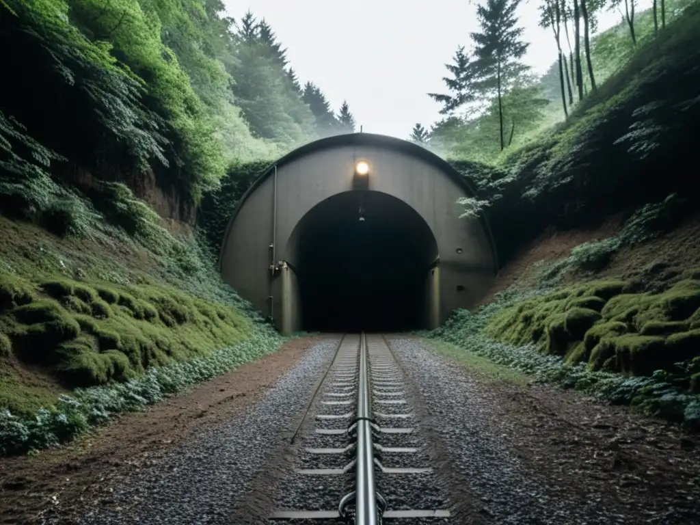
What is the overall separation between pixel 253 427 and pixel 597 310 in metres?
6.84

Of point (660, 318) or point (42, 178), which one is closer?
point (660, 318)

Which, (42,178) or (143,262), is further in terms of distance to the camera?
(143,262)

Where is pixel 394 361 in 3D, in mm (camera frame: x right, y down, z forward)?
(1048, 2347, 10133)

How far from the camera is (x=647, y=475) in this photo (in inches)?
133

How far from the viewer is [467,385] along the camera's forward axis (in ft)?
23.0

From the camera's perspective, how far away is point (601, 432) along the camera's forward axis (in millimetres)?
4457

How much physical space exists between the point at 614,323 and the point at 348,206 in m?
14.0

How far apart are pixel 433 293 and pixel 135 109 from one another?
12.7 metres

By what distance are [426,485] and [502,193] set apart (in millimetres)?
15851

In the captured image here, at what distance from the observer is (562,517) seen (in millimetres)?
2803

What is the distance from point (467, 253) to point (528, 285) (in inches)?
150

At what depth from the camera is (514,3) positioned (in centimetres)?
2534

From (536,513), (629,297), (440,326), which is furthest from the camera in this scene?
(440,326)

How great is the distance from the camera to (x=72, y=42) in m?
9.12

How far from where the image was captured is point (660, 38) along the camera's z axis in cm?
1340

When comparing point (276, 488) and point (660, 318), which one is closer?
point (276, 488)

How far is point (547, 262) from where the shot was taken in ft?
46.6

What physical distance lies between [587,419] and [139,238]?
430 inches

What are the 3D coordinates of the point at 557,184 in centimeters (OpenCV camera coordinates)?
(688, -260, 1414)

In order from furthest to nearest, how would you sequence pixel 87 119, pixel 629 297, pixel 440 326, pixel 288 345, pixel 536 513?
pixel 440 326, pixel 288 345, pixel 87 119, pixel 629 297, pixel 536 513

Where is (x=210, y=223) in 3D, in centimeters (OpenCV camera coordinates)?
(-563, -156, 1719)

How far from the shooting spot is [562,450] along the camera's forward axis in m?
3.99
